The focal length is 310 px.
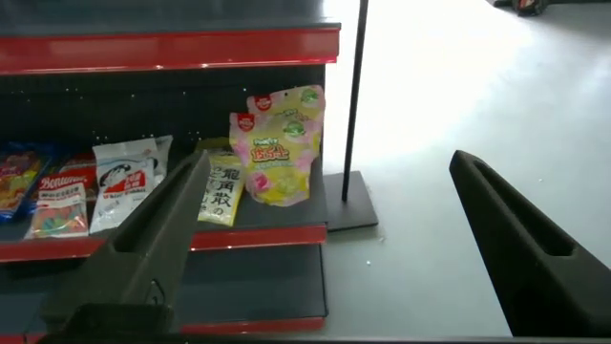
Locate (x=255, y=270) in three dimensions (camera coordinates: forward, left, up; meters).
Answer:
(1.028, 0.169, -0.318)

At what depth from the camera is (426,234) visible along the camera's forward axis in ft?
4.262

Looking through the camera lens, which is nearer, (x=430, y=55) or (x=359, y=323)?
(x=359, y=323)

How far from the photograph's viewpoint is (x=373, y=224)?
131.1 cm

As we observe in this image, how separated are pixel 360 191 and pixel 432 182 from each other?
0.367 meters

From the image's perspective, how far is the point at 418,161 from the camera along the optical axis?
1.564 m

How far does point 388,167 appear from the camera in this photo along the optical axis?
1.535m

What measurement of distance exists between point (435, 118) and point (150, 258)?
1876 mm

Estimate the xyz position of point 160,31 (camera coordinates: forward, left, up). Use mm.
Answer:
(364, 170, 164)

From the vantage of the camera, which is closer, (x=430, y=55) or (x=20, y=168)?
(x=20, y=168)

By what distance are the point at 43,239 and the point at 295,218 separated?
1.721 feet

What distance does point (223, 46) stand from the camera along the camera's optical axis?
0.371 meters

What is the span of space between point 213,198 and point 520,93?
199.9cm

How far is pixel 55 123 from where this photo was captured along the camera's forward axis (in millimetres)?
804

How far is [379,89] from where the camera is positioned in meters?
1.919

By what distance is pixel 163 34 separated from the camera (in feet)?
1.192

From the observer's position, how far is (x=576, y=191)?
1.463 meters

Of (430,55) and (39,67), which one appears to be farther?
(430,55)

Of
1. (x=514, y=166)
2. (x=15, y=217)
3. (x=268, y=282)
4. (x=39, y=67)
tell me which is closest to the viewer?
(x=39, y=67)

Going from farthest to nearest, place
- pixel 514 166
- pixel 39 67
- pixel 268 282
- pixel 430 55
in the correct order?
pixel 430 55
pixel 514 166
pixel 268 282
pixel 39 67

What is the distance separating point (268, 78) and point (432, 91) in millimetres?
1462

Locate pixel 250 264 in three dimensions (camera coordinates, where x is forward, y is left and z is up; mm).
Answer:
(1042, 187, -300)

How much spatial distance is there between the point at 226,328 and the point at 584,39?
9.693 ft
